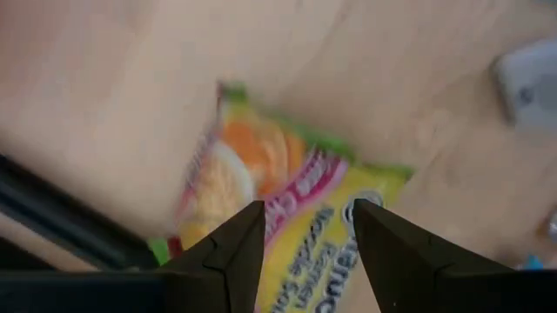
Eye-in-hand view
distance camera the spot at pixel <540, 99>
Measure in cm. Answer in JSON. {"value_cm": 16.4}
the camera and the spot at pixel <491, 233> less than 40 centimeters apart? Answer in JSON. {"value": true}
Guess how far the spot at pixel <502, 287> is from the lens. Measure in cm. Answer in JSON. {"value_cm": 4.2}
